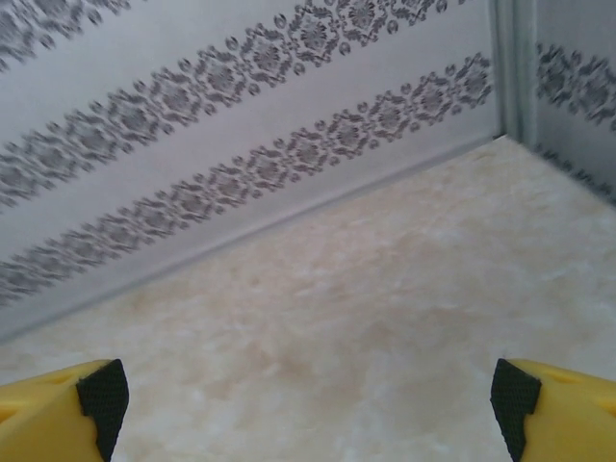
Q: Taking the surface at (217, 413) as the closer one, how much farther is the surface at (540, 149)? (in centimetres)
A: roughly 16.1 centimeters
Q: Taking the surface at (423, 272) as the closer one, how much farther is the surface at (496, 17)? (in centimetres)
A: roughly 6.6 centimeters
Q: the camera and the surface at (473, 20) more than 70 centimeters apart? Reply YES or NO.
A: NO
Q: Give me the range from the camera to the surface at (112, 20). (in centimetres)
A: roughly 40.2 centimeters
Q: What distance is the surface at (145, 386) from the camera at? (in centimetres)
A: roughly 40.7 centimeters
